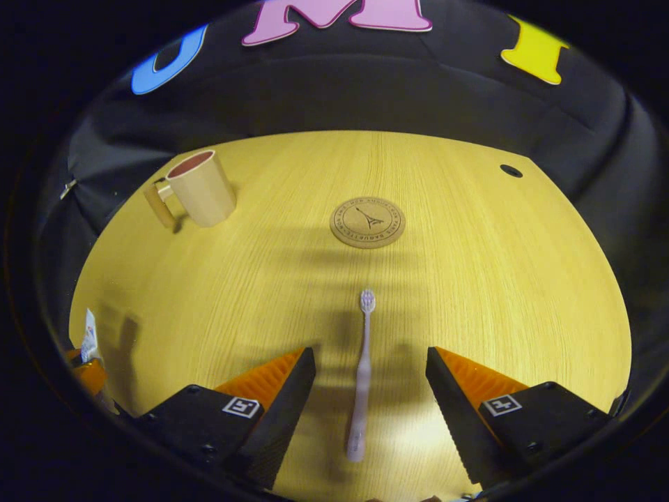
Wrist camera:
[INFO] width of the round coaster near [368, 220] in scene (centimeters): 9.2
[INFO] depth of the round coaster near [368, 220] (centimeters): 27.6
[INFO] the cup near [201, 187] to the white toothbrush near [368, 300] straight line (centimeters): 24.4
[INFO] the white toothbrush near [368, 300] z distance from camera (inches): 7.8
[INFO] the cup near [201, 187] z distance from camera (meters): 0.205
